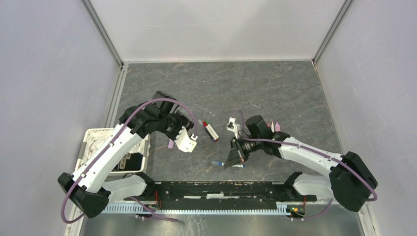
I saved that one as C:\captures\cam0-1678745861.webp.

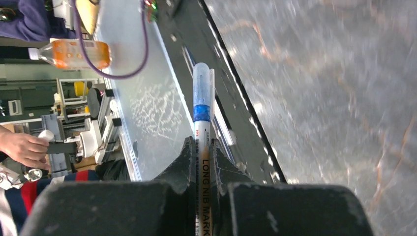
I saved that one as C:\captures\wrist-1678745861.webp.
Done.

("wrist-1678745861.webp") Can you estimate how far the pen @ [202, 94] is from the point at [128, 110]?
Approx. 20.2 inches
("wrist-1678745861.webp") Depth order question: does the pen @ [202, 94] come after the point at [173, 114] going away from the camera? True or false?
False
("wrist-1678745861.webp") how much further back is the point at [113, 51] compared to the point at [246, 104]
Approx. 15.4 inches
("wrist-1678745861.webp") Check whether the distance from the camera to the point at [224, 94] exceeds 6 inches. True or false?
True
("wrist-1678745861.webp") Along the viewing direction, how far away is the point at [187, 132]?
Approx. 14.3 inches
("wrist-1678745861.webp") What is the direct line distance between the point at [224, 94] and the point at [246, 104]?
Approx. 1.6 inches
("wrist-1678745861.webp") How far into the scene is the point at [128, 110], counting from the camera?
Approx. 23.8 inches
